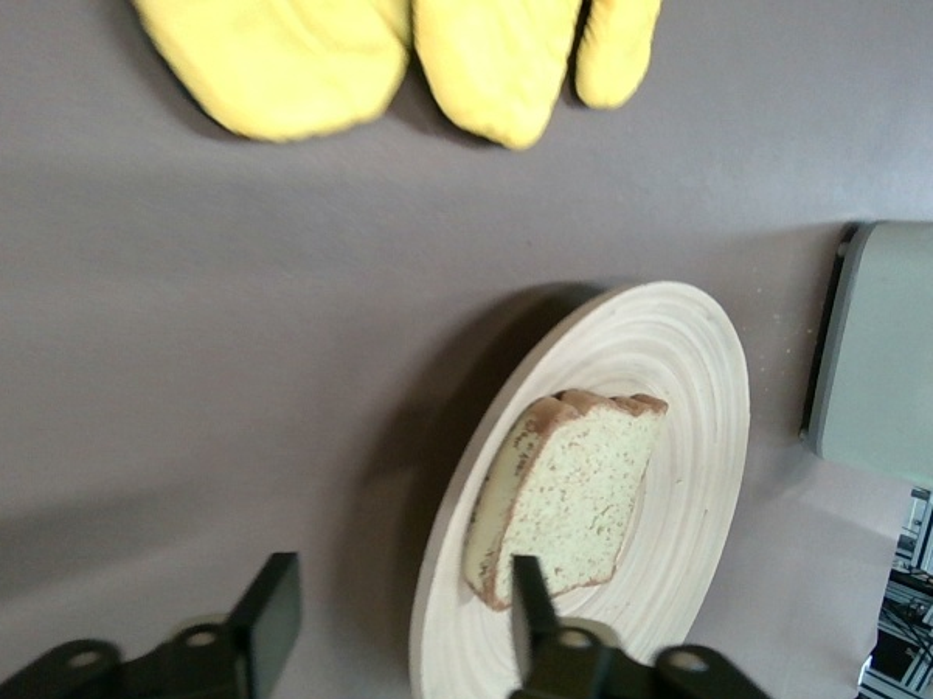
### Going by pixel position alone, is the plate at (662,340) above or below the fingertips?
above

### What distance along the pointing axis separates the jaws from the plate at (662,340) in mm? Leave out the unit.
178

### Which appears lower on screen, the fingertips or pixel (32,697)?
pixel (32,697)

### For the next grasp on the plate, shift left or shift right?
right

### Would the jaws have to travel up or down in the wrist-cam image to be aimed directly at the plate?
up

